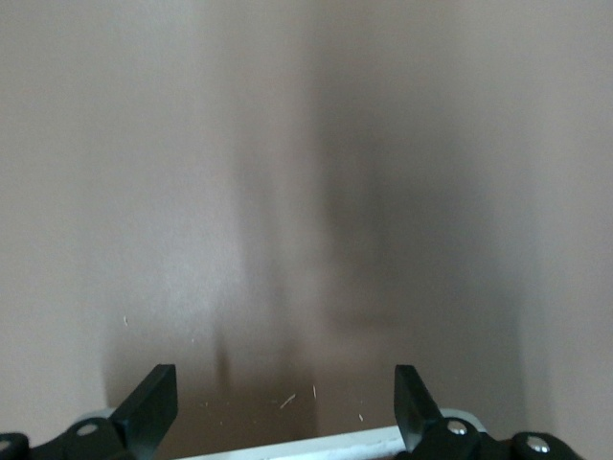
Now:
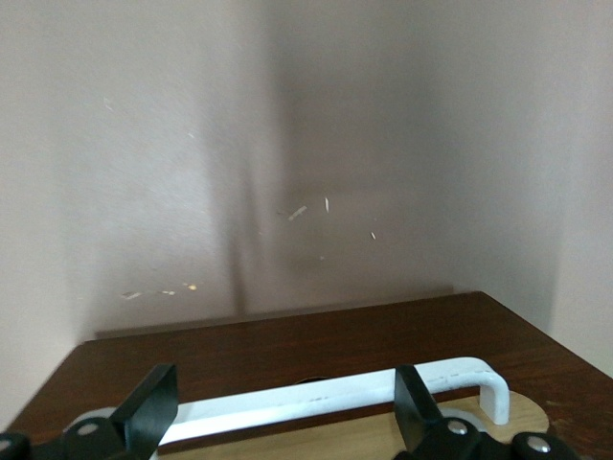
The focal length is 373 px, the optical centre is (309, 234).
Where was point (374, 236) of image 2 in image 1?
[361, 418]
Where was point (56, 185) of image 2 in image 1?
[76, 390]
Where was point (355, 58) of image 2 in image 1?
[332, 265]
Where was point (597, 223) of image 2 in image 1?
[590, 391]
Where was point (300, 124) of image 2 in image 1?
[286, 322]
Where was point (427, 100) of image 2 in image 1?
[400, 292]
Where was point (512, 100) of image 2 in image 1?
[480, 284]
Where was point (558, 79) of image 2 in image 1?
[520, 262]
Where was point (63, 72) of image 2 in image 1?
[90, 298]
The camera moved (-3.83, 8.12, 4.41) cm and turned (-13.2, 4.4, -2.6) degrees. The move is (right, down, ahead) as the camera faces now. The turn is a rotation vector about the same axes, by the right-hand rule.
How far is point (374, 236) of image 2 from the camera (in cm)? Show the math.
In image 1: (361, 418)
Lens distortion: small
With the camera's turn undone = (361, 418) rotated by (13.2, -4.4, 2.6) degrees = (323, 321)
Parallax in y = 321 − 236 = 85 px
Pixels from centre = 321 − 234 = 87 px
Depth = (focal length × move down − pixels from centre × move ahead) ÷ parallax = (373 × 8.12 − 87 × 4.41) ÷ 85 = (3028.76 − 383.67) ÷ 85 = 2645.09 ÷ 85 = 31.1 cm
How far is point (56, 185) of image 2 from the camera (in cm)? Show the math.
In image 1: (76, 390)
Lens distortion: small
With the camera's turn undone = (76, 390) rotated by (13.2, -4.4, 2.6) degrees = (46, 291)
Parallax in y = 291 − 185 = 106 px
Pixels from centre = 291 − 234 = 57 px
Depth = (focal length × move down − pixels from centre × move ahead) ÷ parallax = (373 × 8.12 − 57 × 4.41) ÷ 106 = (3028.76 − 251.37) ÷ 106 = 2777.39 ÷ 106 = 26.2 cm
